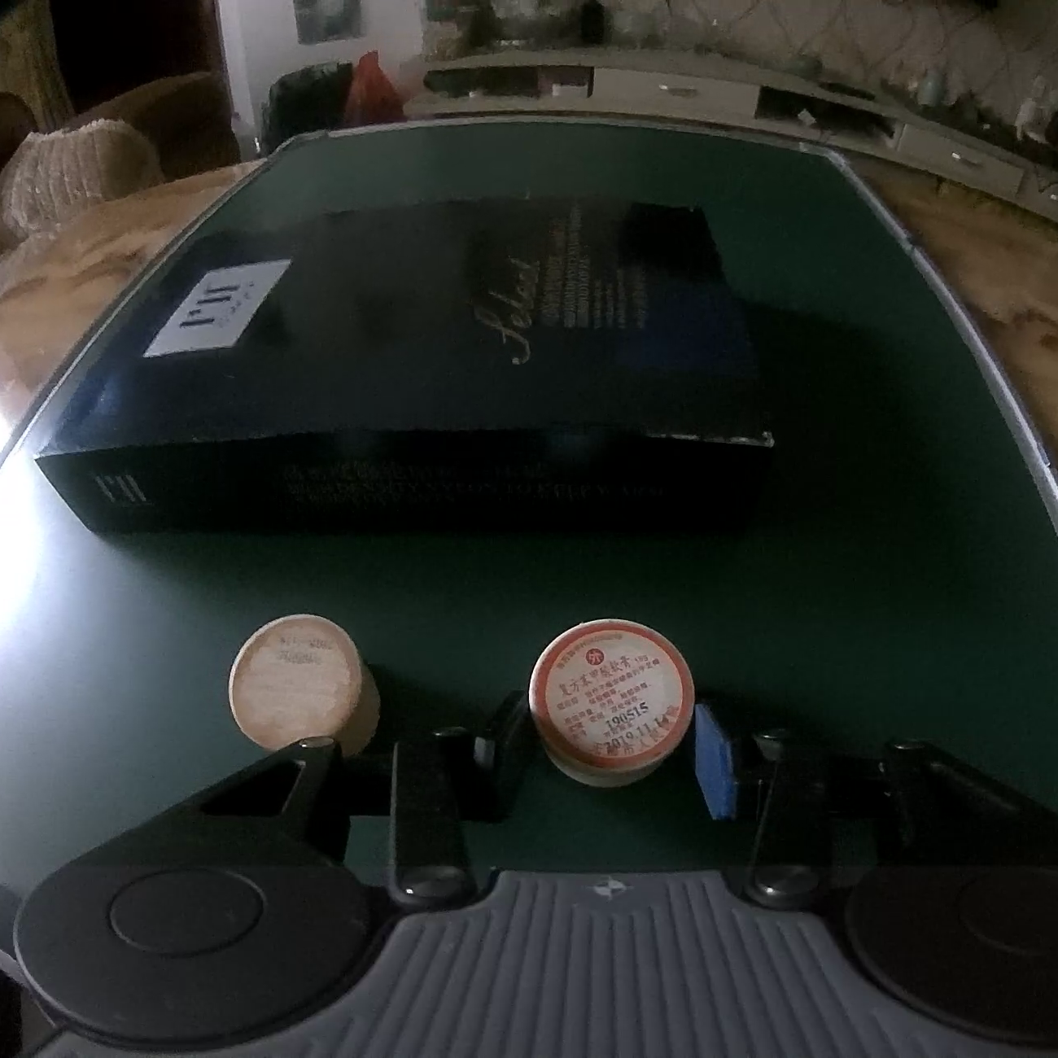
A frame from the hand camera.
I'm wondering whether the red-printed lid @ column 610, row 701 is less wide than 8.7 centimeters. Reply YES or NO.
YES
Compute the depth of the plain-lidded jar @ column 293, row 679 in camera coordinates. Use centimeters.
14.2 centimeters
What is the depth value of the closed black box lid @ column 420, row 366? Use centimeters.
17.5 centimeters
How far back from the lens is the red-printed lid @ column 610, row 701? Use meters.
0.134 meters
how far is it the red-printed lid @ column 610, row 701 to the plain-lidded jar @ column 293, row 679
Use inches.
3.3 inches
